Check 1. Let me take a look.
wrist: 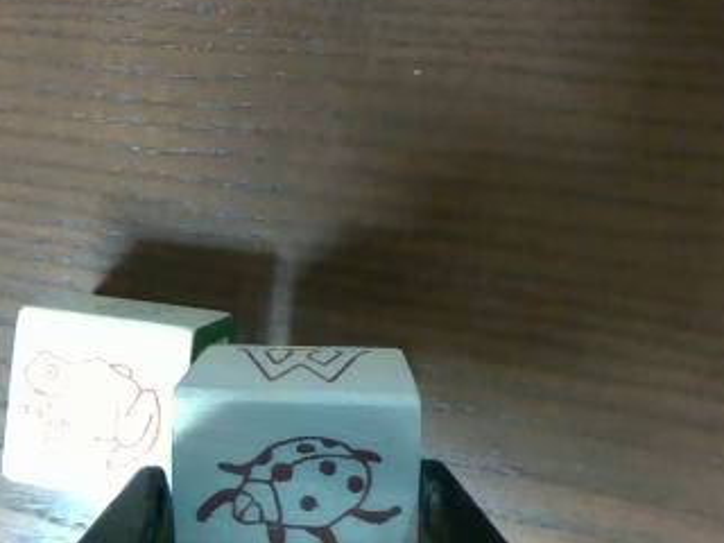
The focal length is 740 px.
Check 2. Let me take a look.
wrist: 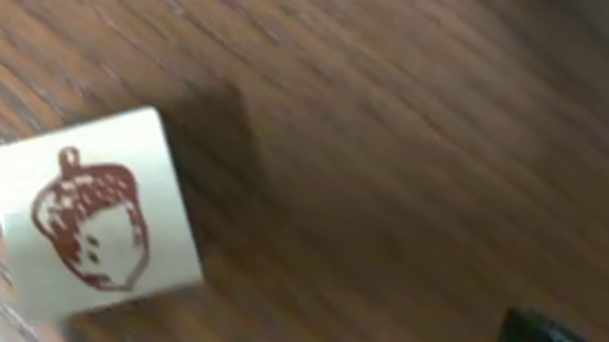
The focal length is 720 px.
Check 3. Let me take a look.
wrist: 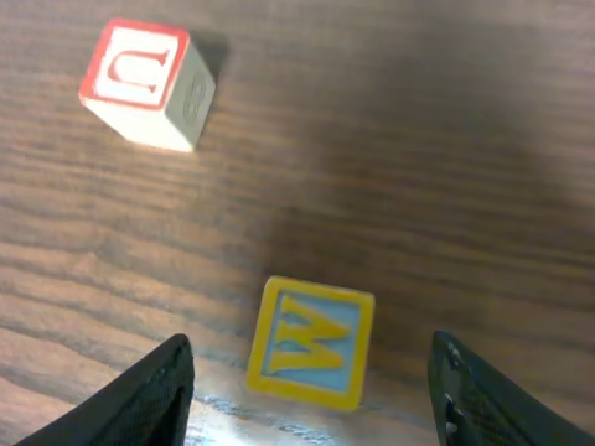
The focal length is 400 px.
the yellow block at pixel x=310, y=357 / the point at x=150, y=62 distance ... 0.101 metres
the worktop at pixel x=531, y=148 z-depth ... 0.141 metres
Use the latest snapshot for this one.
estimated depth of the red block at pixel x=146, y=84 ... 0.125 metres
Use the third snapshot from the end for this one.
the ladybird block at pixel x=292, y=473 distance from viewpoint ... 0.088 metres
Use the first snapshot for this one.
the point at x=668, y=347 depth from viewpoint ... 0.141 metres
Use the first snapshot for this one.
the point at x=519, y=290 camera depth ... 0.142 metres
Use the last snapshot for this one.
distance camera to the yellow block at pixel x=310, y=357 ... 0.103 metres
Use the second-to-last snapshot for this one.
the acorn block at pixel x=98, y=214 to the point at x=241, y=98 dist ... 0.048 metres
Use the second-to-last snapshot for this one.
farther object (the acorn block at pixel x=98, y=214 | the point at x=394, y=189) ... The point at x=394, y=189
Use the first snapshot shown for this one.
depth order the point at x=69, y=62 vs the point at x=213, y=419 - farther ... The point at x=69, y=62
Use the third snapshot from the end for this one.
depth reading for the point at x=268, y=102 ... 0.143 metres
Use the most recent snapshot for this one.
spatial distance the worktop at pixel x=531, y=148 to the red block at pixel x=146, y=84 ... 0.132 metres
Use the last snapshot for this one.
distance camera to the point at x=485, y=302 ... 0.132 metres
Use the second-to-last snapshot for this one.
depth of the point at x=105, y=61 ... 0.146 metres
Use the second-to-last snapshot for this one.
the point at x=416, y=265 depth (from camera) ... 0.156 metres
